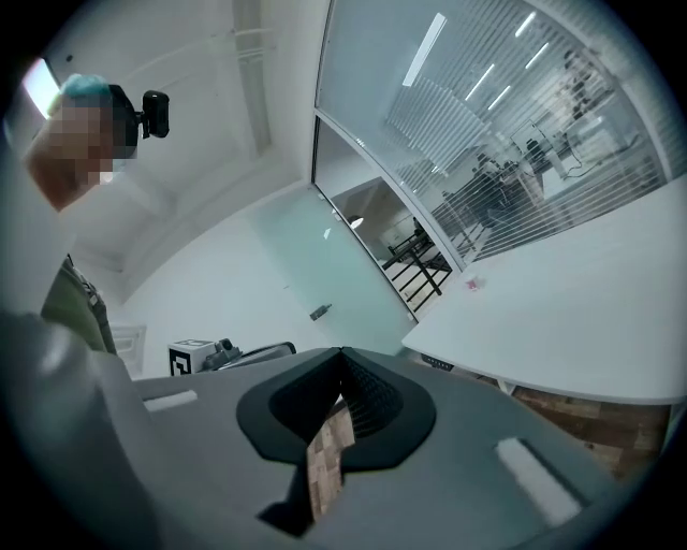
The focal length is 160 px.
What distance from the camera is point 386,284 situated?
177.7cm

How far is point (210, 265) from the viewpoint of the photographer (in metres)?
1.40

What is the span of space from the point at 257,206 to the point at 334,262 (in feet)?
3.59

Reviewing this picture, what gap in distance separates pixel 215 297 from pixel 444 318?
6.085 ft

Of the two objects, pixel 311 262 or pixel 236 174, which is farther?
pixel 236 174

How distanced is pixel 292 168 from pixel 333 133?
2.935 feet

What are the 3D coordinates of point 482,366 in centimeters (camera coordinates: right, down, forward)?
(30.6, 21.8, 25.9)

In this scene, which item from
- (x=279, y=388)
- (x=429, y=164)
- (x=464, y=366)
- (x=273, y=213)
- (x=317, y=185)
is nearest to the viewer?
(x=279, y=388)

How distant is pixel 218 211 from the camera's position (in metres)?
1.76

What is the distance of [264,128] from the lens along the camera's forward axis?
5.600 feet

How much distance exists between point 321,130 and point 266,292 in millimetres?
1609

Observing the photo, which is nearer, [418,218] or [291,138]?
[418,218]

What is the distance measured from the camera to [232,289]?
140.9 centimetres

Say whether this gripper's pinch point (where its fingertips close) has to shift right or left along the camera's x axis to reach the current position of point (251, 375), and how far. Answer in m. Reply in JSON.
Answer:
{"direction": "left", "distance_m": 0.042}

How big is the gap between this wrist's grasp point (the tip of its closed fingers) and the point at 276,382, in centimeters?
4.8

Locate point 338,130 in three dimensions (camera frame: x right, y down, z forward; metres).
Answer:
(-0.039, -1.016, 0.983)

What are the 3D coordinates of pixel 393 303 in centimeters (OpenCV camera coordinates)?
(55.1, 39.3, 174.0)

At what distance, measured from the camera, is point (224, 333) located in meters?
1.30

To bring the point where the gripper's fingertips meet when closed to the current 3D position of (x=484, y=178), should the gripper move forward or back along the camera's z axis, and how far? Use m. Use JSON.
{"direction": "forward", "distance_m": 0.403}

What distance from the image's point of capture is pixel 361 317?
5.323 ft

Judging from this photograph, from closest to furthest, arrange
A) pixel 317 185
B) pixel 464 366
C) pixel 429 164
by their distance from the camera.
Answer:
pixel 464 366, pixel 429 164, pixel 317 185

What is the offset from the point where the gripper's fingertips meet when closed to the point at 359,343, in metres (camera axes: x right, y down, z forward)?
(0.160, 0.710, 1.448)

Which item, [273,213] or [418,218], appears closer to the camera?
[418,218]

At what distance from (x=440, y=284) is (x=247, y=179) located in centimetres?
326.8

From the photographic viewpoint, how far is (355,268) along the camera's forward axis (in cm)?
173.9

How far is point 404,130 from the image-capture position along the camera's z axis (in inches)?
26.10

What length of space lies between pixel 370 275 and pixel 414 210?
3.135 ft
